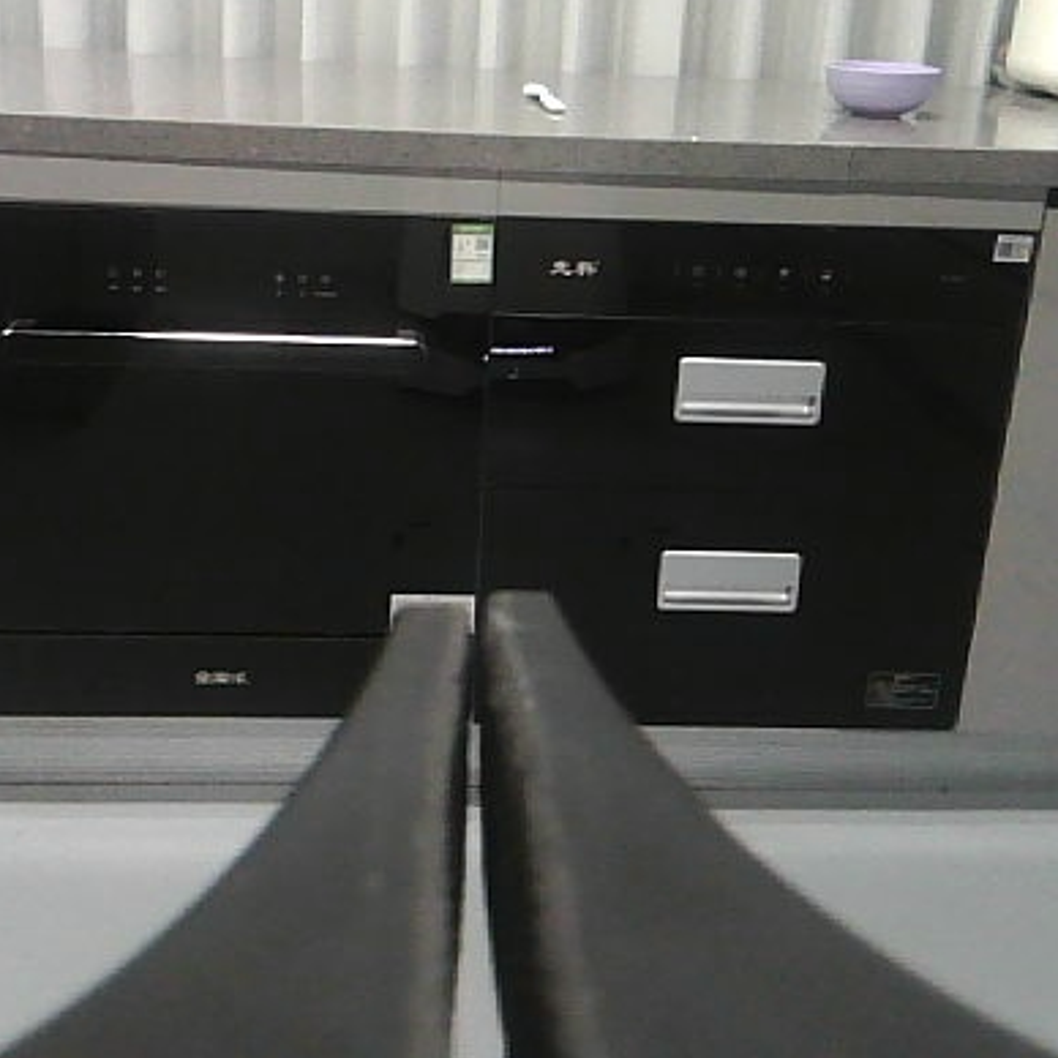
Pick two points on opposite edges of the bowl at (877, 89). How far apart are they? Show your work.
Real size ≈ 11.7 cm
Opposite edges: (830, 89), (933, 89)
Size in pixels = 933 − 830 = 103 px
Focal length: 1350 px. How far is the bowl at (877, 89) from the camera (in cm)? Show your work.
Depth = focal length × real size / size in pixels = 1350 × 11.7 / 103 = 153.3 cm
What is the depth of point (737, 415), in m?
1.520
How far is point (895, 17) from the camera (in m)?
2.031
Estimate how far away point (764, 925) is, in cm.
7.0
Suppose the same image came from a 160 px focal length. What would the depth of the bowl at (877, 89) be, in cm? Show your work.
Depth = focal length × real size / size in pixels = 160 × 11.7 / 103 = 18.2 cm
